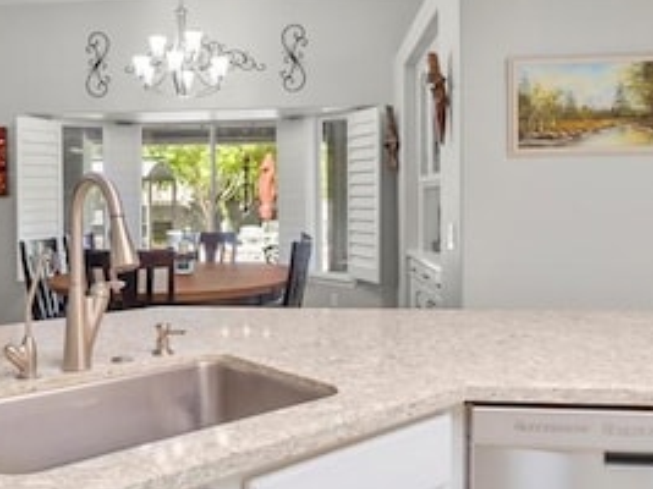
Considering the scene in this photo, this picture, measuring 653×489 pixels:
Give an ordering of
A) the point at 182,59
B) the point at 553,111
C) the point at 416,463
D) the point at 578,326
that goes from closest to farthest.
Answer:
the point at 416,463
the point at 578,326
the point at 553,111
the point at 182,59

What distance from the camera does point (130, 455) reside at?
3.00 feet

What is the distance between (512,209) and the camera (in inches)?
121

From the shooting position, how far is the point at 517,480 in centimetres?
137

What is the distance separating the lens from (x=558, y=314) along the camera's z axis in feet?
7.26

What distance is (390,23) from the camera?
17.4 ft

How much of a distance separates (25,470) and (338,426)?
0.57 meters

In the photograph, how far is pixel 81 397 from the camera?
1294mm

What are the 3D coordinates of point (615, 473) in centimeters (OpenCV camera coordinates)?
(52, 41, 138)

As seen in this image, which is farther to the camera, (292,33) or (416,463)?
(292,33)

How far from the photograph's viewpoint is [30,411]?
1.24 metres

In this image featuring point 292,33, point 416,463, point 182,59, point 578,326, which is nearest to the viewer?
point 416,463

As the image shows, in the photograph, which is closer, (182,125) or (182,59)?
(182,59)

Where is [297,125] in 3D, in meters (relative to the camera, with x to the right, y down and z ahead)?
(-0.26, -0.95, 5.58)

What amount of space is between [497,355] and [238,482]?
30.4 inches

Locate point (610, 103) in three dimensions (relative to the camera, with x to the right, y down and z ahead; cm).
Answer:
(114, -59, 304)

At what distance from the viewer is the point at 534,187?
10.1ft

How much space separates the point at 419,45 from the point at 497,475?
337 cm

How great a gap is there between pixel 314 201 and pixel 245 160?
661mm

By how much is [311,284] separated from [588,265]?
2.89 m

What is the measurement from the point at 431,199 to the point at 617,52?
1.55 meters

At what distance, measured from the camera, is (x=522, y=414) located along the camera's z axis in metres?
1.37

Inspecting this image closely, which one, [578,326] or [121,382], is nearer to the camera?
[121,382]
